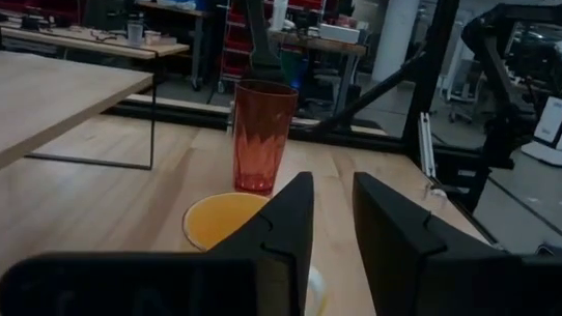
Okay so which is closer to the fingers, the tumbler or the mug? Reply in plain English.
I'd say the mug.
